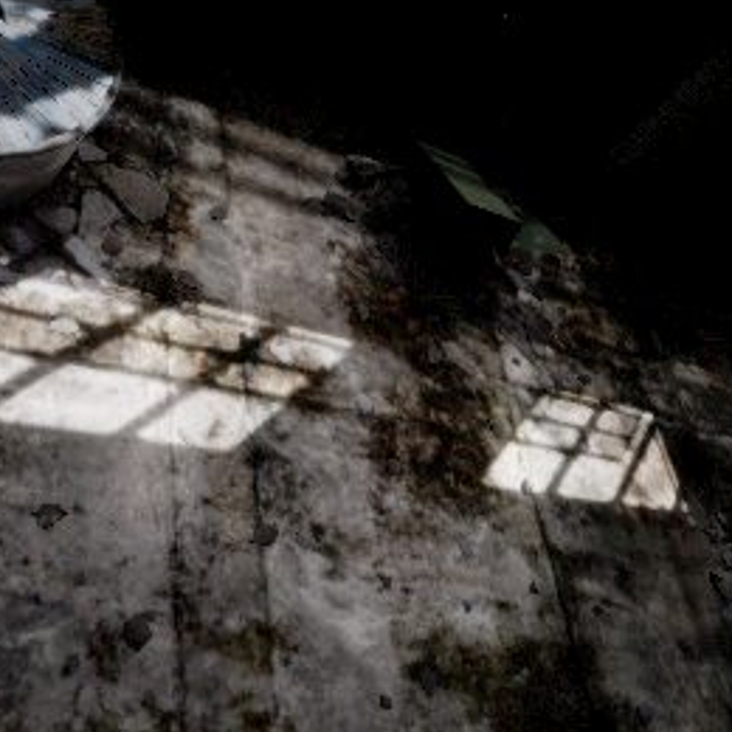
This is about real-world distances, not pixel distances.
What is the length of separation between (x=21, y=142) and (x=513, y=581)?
4.79 m

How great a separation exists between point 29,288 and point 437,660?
3.78 metres

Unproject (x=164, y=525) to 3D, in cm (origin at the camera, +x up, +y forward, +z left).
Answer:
(-99, 591, 122)

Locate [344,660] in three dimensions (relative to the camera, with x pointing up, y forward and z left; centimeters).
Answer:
(-193, 609, 10)

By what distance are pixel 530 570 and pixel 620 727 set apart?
1398 mm

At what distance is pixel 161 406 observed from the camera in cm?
636

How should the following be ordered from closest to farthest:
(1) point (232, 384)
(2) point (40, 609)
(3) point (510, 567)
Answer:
1. (2) point (40, 609)
2. (1) point (232, 384)
3. (3) point (510, 567)

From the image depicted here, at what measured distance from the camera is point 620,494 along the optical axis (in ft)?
28.6

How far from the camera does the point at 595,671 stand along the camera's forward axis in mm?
7260

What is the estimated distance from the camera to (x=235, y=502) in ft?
20.6

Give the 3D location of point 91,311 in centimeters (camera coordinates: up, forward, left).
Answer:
(39, 647, 184)

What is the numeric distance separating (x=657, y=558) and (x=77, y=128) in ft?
20.6

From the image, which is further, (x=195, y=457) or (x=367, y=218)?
(x=367, y=218)

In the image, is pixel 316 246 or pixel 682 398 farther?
pixel 682 398

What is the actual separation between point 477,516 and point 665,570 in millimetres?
2324

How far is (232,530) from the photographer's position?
6.15 metres

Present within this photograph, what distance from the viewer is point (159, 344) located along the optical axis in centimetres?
663

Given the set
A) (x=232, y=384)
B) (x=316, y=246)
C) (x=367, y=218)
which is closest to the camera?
(x=232, y=384)

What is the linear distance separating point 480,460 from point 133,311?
3134mm

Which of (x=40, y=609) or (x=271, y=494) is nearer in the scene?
(x=40, y=609)

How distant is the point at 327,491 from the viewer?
22.2ft

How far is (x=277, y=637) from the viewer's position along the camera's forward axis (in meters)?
5.91

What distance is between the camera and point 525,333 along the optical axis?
9.24 m
